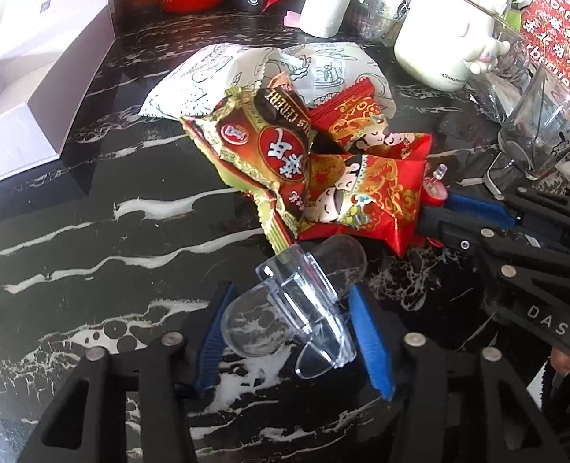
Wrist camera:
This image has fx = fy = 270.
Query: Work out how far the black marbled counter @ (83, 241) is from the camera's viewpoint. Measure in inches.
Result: Roughly 5.2 in
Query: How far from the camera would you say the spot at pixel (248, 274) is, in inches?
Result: Roughly 5.4 in
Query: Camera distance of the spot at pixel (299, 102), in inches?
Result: Roughly 4.4 in
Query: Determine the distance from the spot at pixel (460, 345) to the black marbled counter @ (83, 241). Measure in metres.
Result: Roughly 0.235 m
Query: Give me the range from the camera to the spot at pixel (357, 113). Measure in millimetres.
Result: Roughly 161 mm
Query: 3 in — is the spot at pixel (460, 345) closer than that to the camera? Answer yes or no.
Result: No
